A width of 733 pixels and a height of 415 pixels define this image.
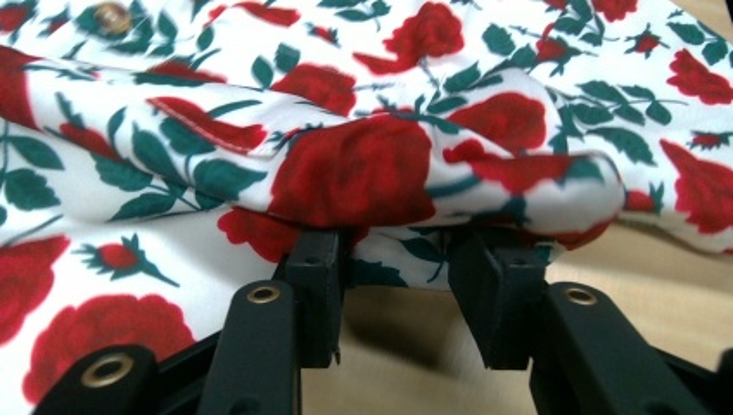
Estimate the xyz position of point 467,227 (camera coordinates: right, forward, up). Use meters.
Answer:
(0.024, 0.087, -0.004)

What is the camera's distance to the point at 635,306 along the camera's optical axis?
0.112 meters

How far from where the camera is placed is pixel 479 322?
7.8cm

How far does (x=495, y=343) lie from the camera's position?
0.074 metres

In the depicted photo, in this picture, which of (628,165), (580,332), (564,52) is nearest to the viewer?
(580,332)

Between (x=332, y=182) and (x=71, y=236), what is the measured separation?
2.82 inches

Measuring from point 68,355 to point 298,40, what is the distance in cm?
13.2

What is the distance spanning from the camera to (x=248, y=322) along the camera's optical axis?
62 millimetres

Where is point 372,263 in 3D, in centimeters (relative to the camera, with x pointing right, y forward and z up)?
(0.2, 9.6, -1.4)

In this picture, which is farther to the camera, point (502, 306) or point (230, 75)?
point (230, 75)

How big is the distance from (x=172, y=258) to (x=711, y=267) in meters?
0.164

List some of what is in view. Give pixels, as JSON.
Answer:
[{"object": "fabric", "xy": [372, 163]}]

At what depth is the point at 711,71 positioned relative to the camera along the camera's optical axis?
16.3 cm

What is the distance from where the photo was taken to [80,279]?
9.2cm

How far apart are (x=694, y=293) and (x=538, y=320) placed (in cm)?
8.3

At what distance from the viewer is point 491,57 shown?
159 mm

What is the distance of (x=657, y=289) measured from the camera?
116 mm
